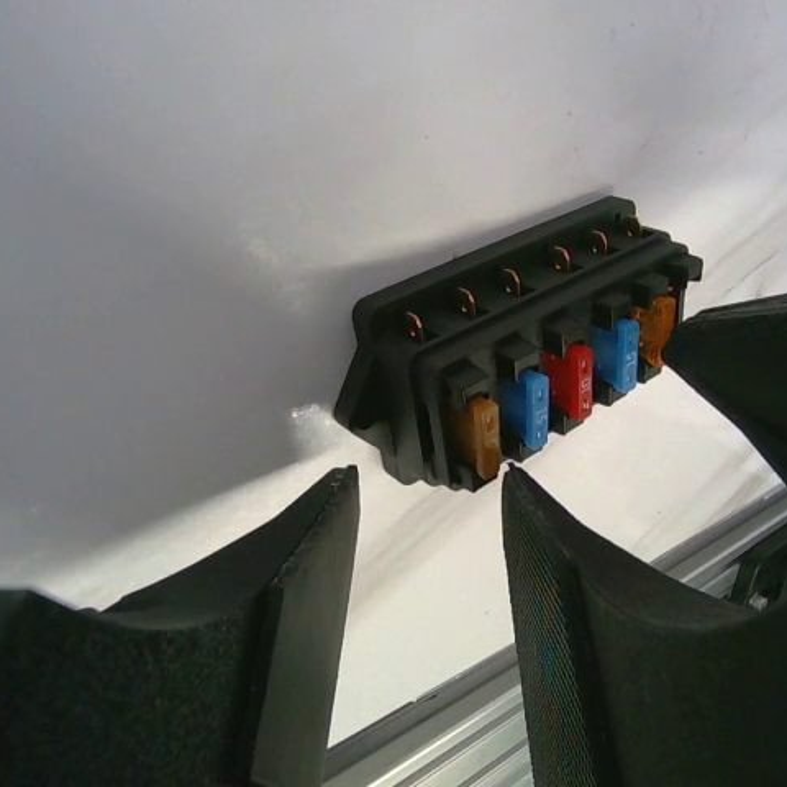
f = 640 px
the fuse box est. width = 5.1 centimeters
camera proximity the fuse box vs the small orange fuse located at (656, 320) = The fuse box
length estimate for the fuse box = 10.2 centimeters
